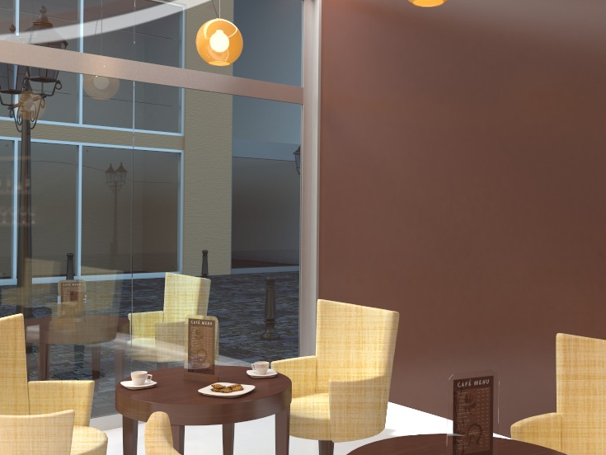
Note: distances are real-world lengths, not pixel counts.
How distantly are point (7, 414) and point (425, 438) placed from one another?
2110 mm

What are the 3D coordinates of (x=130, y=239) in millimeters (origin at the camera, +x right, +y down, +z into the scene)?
(-1244, 86, 5365)

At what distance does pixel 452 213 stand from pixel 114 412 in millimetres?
2794

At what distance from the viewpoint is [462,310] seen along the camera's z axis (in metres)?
5.04

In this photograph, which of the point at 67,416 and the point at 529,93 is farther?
the point at 529,93

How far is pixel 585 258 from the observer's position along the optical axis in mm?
4213

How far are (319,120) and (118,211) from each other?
1.95 m

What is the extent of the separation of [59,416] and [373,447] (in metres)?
1.38

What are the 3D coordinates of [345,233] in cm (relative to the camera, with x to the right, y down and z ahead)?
(36, 5, 605)

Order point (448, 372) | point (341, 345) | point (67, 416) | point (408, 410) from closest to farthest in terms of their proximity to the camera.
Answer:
point (67, 416) → point (341, 345) → point (448, 372) → point (408, 410)

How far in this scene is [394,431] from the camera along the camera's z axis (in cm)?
521

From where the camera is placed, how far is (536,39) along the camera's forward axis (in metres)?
4.52

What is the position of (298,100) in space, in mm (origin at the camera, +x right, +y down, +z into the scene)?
(-41, -1091, 6260)

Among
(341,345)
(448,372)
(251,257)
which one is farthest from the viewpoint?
(251,257)

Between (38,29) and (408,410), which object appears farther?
(408,410)

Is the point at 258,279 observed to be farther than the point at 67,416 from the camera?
Yes

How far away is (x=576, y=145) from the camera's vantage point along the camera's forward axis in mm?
4268

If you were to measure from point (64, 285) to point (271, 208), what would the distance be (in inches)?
71.0

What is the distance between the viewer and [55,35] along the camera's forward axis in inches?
197

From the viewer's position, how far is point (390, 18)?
5.63m

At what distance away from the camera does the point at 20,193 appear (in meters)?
4.89

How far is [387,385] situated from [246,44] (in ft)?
10.5

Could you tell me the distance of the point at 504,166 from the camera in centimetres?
474
